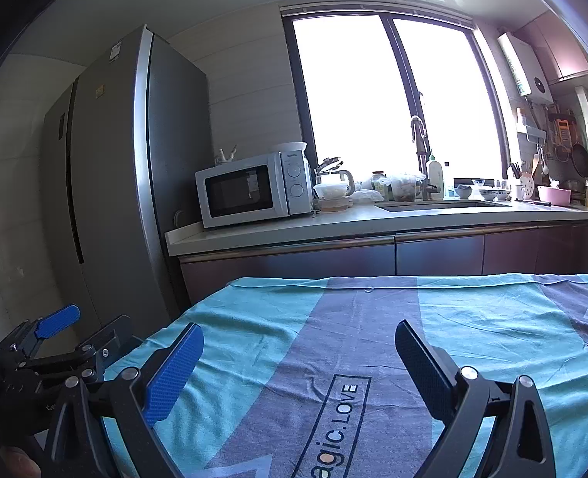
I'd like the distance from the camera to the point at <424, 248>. 64 cm
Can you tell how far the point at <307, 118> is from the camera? 122 cm
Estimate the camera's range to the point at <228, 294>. 46 cm
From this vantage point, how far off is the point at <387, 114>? 118 cm
